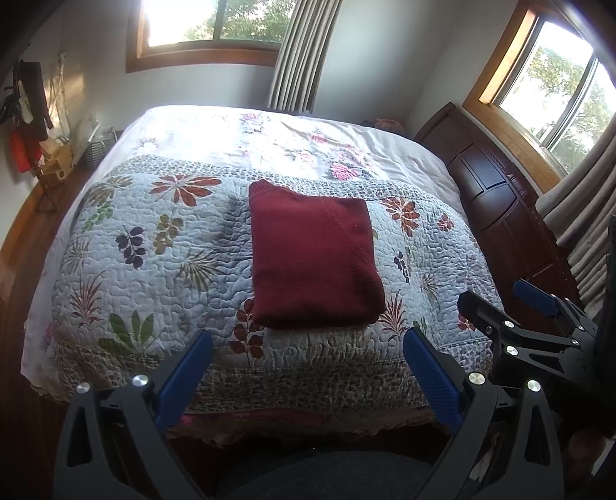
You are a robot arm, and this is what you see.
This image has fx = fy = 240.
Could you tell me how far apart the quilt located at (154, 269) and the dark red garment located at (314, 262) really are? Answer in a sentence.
The quilt located at (154, 269) and the dark red garment located at (314, 262) sit about 30.1 centimetres from each other.
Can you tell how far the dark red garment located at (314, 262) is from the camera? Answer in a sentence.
From the viewpoint of this photo, the dark red garment located at (314, 262) is 40.4 centimetres away.
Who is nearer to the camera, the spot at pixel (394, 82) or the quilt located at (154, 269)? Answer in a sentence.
Between the quilt located at (154, 269) and the spot at pixel (394, 82), the nearer to the camera turns out to be the quilt located at (154, 269).
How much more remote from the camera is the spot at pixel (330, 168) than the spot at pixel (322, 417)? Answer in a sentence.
With the spot at pixel (322, 417) set to zero depth, the spot at pixel (330, 168) sits at 51.5 centimetres.
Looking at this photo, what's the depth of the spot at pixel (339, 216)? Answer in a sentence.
From the viewpoint of this photo, the spot at pixel (339, 216) is 45.6 centimetres away.
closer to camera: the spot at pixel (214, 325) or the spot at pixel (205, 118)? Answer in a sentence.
In the depth comparison of the spot at pixel (214, 325) and the spot at pixel (205, 118), the closer one is the spot at pixel (214, 325).
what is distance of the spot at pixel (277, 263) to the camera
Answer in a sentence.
The distance from the camera to the spot at pixel (277, 263) is 39.2 centimetres.
